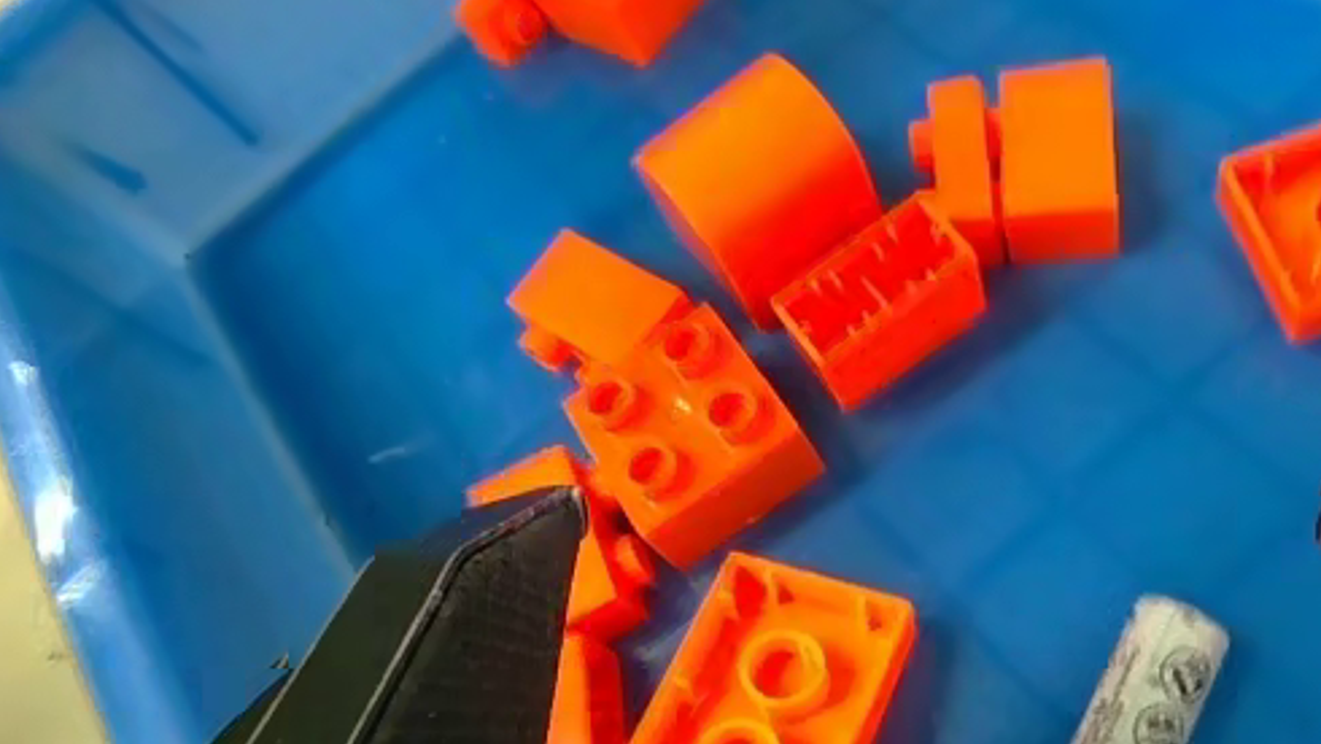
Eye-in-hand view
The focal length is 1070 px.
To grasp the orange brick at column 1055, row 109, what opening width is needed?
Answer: 1.9 cm
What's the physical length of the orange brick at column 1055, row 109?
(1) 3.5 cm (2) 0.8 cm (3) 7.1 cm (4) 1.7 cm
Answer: (1)
